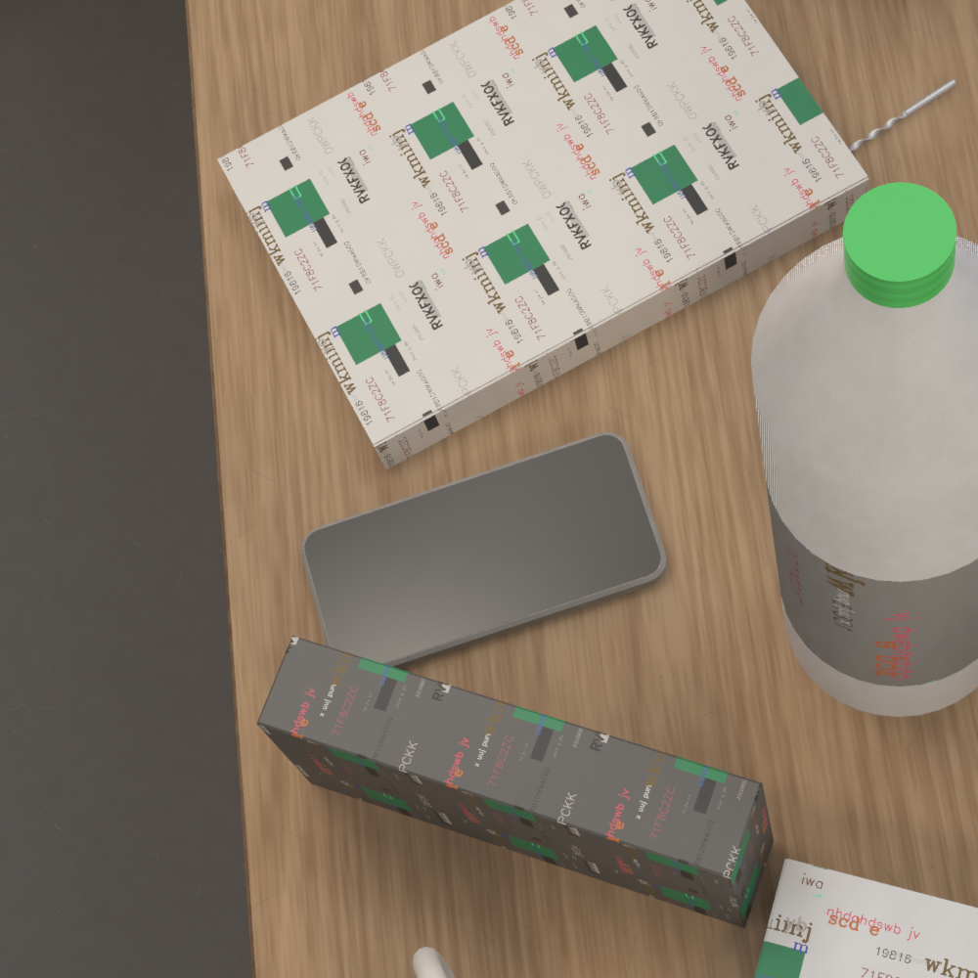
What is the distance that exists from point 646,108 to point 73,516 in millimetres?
949

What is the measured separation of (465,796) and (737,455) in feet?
0.663

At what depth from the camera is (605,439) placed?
93.6 centimetres

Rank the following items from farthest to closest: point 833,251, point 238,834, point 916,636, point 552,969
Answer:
point 238,834 → point 552,969 → point 916,636 → point 833,251

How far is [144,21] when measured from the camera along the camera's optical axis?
1984mm

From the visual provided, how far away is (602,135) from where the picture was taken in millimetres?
970

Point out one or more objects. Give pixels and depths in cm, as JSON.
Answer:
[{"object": "bottle", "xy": [876, 454], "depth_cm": 66.2}, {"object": "box", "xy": [522, 779], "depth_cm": 80.6}]

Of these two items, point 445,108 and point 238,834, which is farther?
point 238,834

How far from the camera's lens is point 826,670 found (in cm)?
86.1

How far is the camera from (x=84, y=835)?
171.4 cm

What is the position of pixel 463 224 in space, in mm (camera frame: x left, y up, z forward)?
(11, 111, 965)

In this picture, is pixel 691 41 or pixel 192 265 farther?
pixel 192 265

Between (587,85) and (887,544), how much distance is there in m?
0.341

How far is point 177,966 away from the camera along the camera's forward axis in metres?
1.664

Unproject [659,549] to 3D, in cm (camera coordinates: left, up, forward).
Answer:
(-6.8, -2.4, 91.5)

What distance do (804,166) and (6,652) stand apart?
1.007 meters

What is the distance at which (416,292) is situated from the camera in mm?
956

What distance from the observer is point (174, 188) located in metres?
1.915
